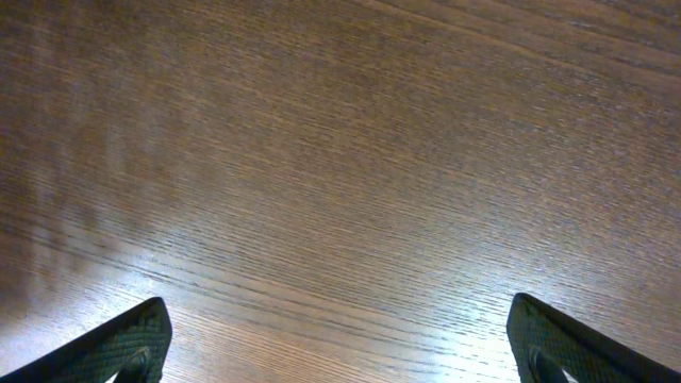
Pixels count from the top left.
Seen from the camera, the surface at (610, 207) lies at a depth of 15.0 cm.
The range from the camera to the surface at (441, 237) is 16.5 cm.
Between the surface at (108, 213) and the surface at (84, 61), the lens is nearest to the surface at (84, 61).
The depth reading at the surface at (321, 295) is 18.5 cm.
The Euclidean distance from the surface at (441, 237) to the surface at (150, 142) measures 14.9 cm.
